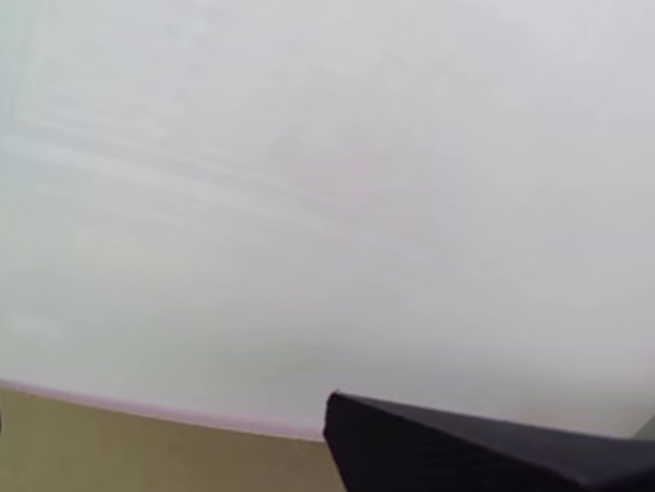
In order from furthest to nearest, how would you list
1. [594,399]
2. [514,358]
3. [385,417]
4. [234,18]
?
[594,399] → [514,358] → [234,18] → [385,417]

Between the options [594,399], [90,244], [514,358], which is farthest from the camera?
[594,399]

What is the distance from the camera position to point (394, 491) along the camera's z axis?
0.278 ft

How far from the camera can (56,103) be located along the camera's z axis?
315mm

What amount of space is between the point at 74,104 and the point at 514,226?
0.391 meters

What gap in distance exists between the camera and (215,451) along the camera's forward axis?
0.531 m

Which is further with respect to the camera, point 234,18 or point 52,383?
point 52,383

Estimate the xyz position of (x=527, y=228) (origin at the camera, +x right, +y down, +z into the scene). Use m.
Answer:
(0.196, -0.018, 0.512)

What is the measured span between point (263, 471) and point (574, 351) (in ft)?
1.444

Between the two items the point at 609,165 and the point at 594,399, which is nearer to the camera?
the point at 609,165

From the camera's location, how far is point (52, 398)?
1.547 ft

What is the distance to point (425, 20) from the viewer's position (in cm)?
35.3

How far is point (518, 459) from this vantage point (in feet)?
0.200

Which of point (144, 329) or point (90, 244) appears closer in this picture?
point (90, 244)

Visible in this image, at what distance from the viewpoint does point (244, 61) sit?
33.7cm

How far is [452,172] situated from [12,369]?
430mm

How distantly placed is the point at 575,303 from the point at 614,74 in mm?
290

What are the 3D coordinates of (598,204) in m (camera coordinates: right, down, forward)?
(0.284, -0.043, 0.521)

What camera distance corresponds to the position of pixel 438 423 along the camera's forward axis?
0.259ft

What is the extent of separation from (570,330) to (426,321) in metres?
0.242

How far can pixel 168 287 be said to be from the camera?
1.437 ft

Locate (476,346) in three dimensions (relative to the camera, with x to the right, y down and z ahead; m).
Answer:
(0.174, 0.110, 0.610)

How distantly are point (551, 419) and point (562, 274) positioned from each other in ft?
1.135
